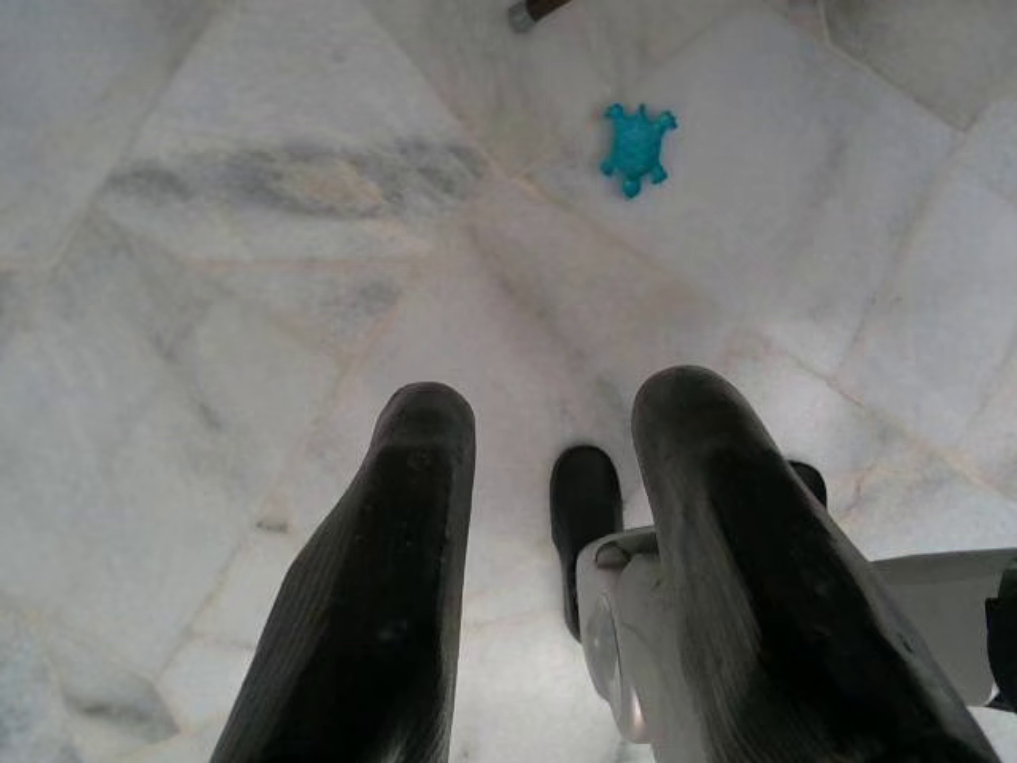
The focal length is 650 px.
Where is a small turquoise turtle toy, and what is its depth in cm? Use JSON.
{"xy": [636, 142], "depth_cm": 63.3}
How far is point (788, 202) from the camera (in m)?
0.644
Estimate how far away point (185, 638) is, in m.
0.641
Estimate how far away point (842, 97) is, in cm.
64.8
